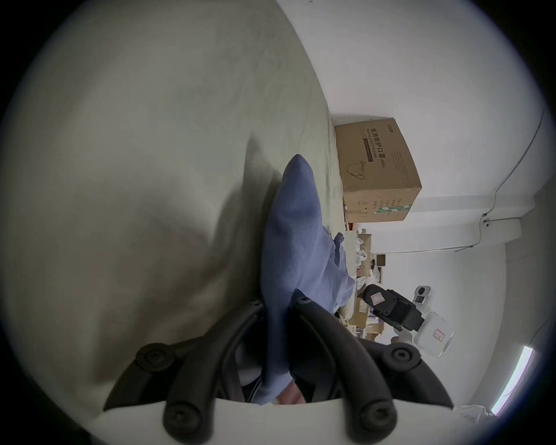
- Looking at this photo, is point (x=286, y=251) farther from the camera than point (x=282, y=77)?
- no
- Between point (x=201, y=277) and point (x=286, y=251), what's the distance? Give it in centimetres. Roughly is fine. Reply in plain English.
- They're about 5 centimetres apart.
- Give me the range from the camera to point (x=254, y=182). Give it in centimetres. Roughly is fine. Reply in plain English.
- The camera is 13 centimetres from point (x=254, y=182).
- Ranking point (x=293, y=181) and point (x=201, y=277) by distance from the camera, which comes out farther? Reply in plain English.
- Looks like point (x=293, y=181).
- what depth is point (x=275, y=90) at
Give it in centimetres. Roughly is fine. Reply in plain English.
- It's about 17 centimetres away.
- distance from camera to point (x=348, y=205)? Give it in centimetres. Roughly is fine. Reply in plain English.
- Roughly 101 centimetres from the viewpoint.
